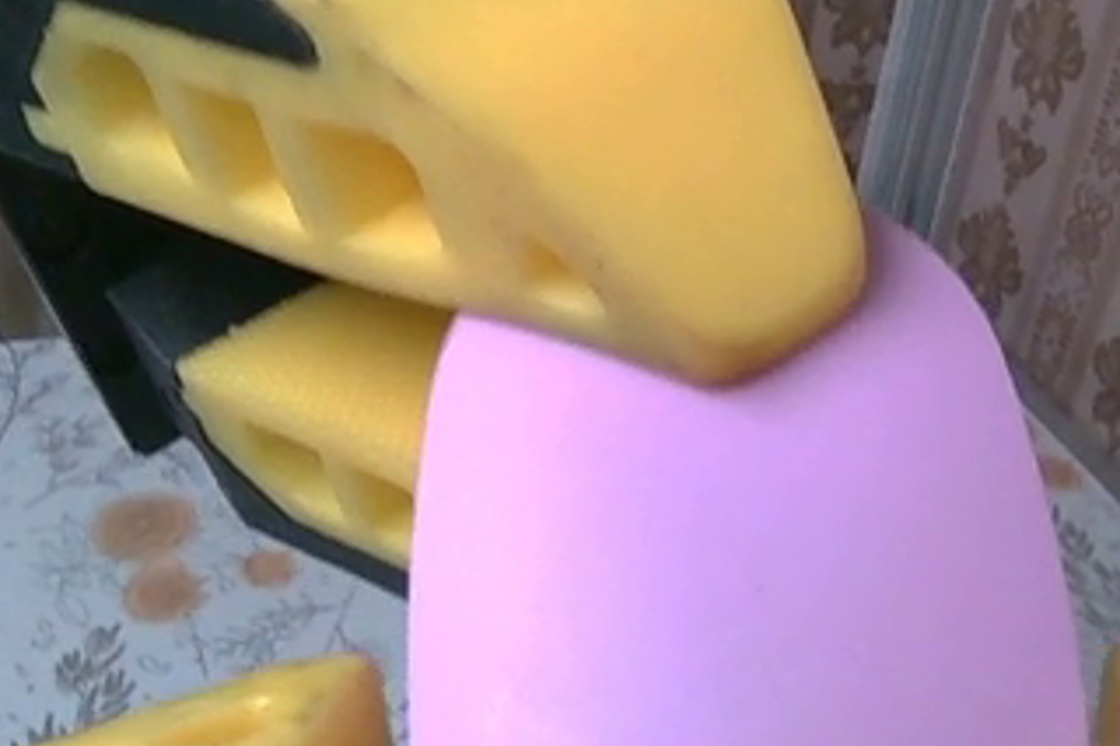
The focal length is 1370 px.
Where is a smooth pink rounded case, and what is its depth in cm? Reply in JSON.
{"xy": [747, 702], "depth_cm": 7.6}
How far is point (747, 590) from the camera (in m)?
0.080
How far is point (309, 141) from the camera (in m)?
0.093
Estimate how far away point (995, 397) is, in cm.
8.9
